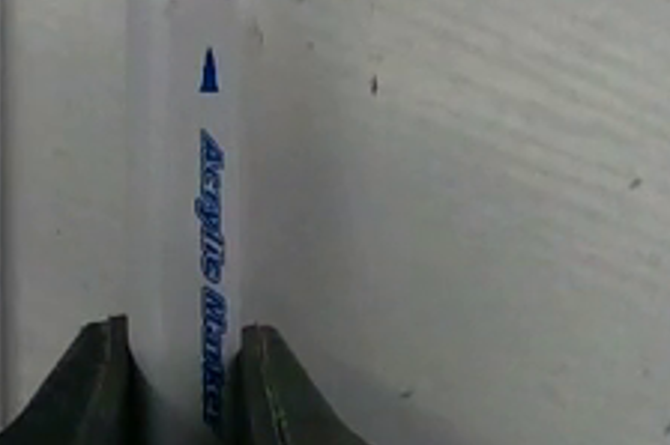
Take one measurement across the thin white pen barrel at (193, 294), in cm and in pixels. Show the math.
True size: about 1.2 cm
Opposite edges: (127, 294), (237, 294)
Size in the image = 237 - 127 = 110 px
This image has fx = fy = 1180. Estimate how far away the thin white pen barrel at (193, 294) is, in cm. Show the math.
Depth = focal length * true size / size in the image = 1180 * 1.2 / 110 = 12.9 cm
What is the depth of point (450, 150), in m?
0.154
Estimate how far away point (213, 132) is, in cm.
13.3
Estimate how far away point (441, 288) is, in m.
0.154
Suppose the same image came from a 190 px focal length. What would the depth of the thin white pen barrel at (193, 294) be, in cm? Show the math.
Depth = focal length * true size / size in the image = 190 * 1.2 / 110 = 2.1 cm
